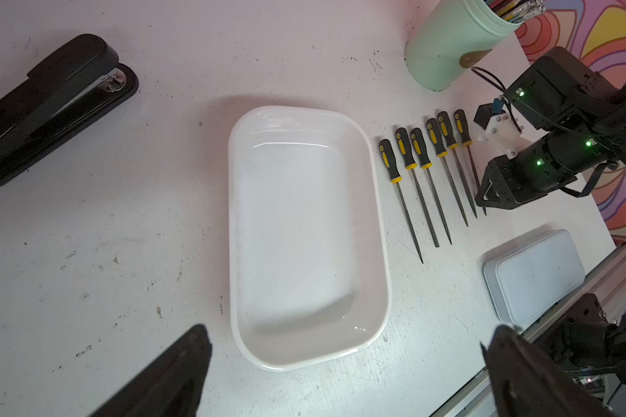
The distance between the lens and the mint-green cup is 41.2cm.
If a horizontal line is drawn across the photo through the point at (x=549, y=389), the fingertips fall above it.
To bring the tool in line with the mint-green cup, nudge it right.
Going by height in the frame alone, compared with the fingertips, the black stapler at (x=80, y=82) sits higher.
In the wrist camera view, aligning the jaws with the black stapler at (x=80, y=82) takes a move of 25.2cm to the left and 4.1cm up.
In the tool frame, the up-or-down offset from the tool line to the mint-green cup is 7.6cm up.
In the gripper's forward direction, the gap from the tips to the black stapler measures 21.9cm.
